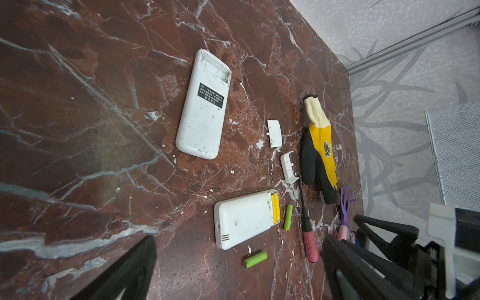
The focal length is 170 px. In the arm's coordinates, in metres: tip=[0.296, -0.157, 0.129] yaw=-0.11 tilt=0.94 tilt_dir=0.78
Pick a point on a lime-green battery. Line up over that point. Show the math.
Lime-green battery: at (259, 257)
Going straight down, the gripper lands at: (165, 218)
Gap right in the image ≈ 0.138 m
Gap up in the image ≈ -0.066 m
Image right, in the arm's axes = (cos(yaw), sin(yaw)) = (cos(-0.11), sin(-0.11)) = (0.994, -0.110)
Image up, in the arm's axes = (-sin(yaw), cos(yaw)) = (0.110, 0.994)
Move = gap right × image right + gap up × image up = 0.138 × (0.994, -0.110) + (-0.066) × (0.110, 0.994) = (0.130, -0.081) m
Goal = tip + move = (0.296, -0.157) + (0.130, -0.081) = (0.426, -0.238) m
Distance to move = √(0.130² + (-0.081)²) = 0.153 m
Lined up before moving (within 0.02 m)? 0.153 ≥ 0.02, so no
